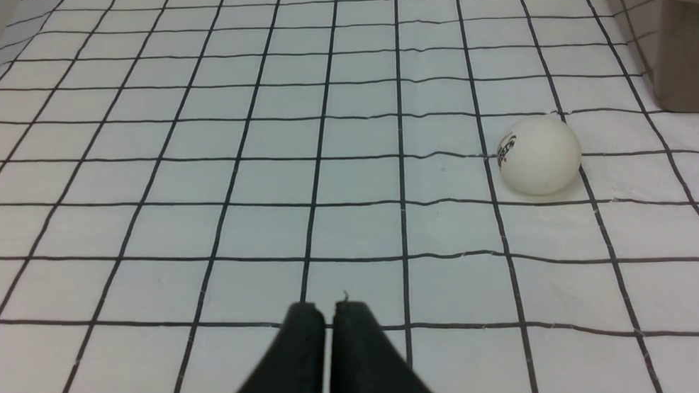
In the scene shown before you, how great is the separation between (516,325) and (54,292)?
21.3 centimetres

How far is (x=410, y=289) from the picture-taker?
0.967ft

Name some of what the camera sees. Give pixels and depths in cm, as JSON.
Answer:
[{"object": "loose ball", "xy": [539, 154], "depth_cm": 31.9}]

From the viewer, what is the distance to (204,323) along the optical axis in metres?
0.286

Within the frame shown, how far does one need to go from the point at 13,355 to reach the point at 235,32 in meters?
0.279

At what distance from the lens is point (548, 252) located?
308 mm

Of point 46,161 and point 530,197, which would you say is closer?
point 530,197

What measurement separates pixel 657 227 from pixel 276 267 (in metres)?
0.184

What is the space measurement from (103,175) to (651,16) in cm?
32.3

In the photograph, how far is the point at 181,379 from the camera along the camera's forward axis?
26.6 centimetres

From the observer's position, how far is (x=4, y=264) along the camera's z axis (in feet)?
1.030

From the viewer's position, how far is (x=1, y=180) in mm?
360

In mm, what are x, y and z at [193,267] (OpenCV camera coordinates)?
(-76, 35, 310)

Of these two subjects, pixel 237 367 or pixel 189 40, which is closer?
pixel 237 367

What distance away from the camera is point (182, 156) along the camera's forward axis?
0.370m

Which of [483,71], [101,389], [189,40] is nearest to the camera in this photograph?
[101,389]

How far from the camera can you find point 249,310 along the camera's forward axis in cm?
29.0

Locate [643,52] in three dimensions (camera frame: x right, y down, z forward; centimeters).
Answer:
(17.9, -8.8, 40.4)
